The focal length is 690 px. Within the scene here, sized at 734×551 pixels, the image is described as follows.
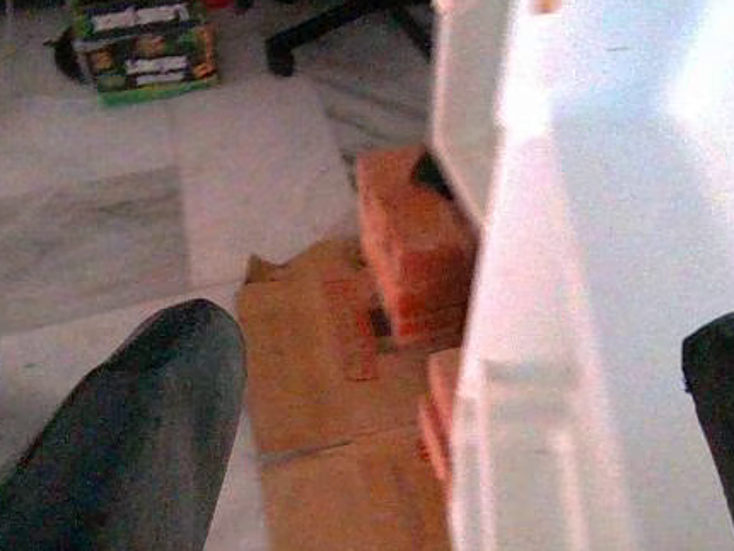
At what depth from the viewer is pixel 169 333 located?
87mm

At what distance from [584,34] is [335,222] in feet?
2.834

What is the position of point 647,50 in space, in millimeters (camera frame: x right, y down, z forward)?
(117, -94, 282)

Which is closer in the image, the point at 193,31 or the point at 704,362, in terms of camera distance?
the point at 704,362

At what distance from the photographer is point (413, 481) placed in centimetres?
83.8

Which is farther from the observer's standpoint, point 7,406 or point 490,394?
point 7,406

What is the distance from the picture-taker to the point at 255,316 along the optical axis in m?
0.978

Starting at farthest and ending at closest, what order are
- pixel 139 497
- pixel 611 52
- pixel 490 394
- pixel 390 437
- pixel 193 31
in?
pixel 193 31
pixel 390 437
pixel 490 394
pixel 611 52
pixel 139 497

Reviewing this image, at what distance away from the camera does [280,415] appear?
0.898 m

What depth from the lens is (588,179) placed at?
0.279 meters

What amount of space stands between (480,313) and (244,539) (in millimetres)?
523

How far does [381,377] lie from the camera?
3.046ft

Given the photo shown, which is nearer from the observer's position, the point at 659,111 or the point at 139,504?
the point at 139,504

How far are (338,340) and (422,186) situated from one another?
0.243 metres

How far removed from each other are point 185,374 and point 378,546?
2.546 feet

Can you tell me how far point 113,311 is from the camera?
1.036 meters

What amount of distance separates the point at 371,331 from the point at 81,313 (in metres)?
0.424

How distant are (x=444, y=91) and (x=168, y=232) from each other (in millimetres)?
534

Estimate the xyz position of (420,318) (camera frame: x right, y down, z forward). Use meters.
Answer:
(0.072, 0.057, 0.923)

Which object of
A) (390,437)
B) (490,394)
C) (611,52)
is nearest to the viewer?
(611,52)

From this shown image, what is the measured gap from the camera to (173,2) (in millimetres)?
1308

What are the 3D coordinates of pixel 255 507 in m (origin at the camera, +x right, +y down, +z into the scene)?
(-0.134, 0.280, 0.836)

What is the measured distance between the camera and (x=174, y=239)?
112.7cm
